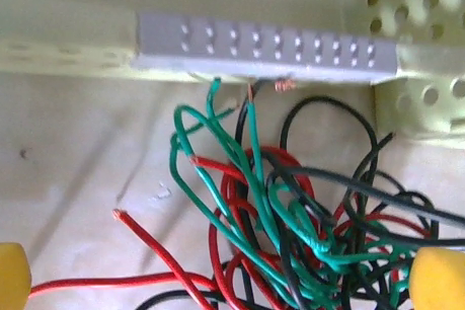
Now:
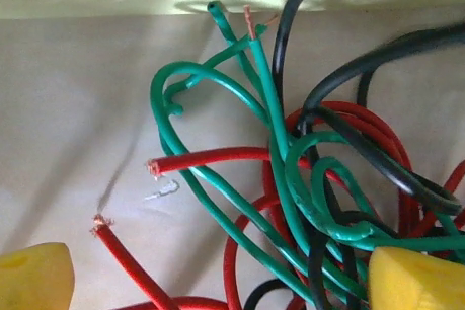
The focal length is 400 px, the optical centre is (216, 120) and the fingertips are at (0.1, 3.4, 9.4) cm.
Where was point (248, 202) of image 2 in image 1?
[224, 202]
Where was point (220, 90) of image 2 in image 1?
[203, 128]
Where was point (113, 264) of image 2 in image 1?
[126, 245]
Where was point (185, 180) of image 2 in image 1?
[179, 190]
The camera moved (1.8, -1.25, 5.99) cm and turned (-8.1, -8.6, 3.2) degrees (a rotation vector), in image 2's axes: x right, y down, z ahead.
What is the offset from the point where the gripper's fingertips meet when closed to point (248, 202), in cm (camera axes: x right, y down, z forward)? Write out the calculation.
Match in image 1: (224, 202)
Lens distortion: small
With the camera's turn undone = (224, 202) rotated by (8.1, 8.6, -3.2) degrees = (287, 143)
Shift in y = 143 - 202 = -59 px
Pixels from centre = 143 - 120 = 23 px
Depth = (focal length · move down - pixels from centre · move ahead) / shift = (400 · (-1.25) - 23 · 5.99) / (-59) = (-500 - 137.77) / (-59) = -637.77 / (-59) = 10.8 cm
Right of the camera = (x - centre x) · depth / focal length = (248 - 216) · 10.8 / 400 = 0.9 cm
Down from the camera = (y - centre y) · depth / focal length = (202 - 120) · 10.8 / 400 = 2.2 cm
From the fingertips = (right, down, depth) - fingertips = (0.9, 2.2, 10.8) - (0.1, 3.4, 9.4) = (0.8, -1.2, 1.4) cm
If I closed now, would that point be between the fingertips? no
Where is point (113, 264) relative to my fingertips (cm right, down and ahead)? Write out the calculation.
Match in image 1: (126, 245)
Lens distortion: small
With the camera's turn undone = (126, 245) rotated by (8.1, 8.6, -3.2) degrees = (195, 186)
Shift in x = 195 - 113 = 82 px
Pixels from centre = 195 - 216 = -21 px
Depth = (focal length · move right - pixels from centre · move ahead) / shift = (400 · 1.8 - (-21) · 5.99) / 82 = (720 - (-125.79)) / 82 = 845.79 / 82 = 10.3 cm
Right of the camera = (x - centre x) · depth / focal length = (113 - 216) · 10.3 / 400 = -2.7 cm
Down from the camera = (y - centre y) · depth / focal length = (264 - 120) · 10.3 / 400 = 3.7 cm
From the fingertips = (right, down, depth) - fingertips = (-2.7, 3.7, 10.3) - (0.1, 3.4, 9.4) = (-2.8, 0.3, 0.9) cm
If I closed now, would that point be between the fingertips? maybe
